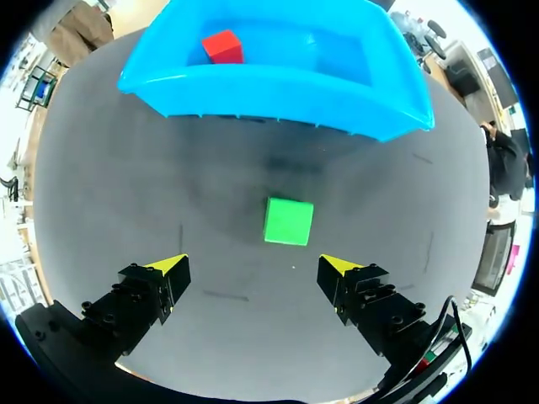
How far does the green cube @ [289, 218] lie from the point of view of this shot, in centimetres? 12 cm
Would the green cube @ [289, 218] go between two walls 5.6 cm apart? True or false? True
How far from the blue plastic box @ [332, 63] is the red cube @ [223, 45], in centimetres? 11 cm
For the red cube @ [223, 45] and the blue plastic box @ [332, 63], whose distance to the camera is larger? The blue plastic box
